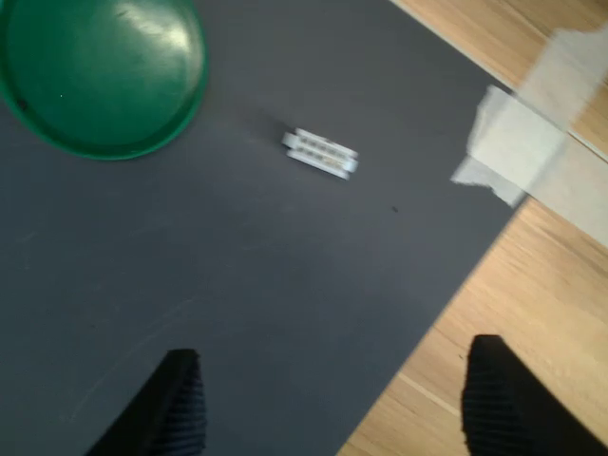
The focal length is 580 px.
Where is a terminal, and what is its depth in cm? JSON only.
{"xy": [320, 153], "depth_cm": 23.7}
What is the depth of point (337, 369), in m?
0.27
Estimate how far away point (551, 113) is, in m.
0.26
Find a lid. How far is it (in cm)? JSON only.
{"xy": [104, 71], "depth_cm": 23.9}
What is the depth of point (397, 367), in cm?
27.4
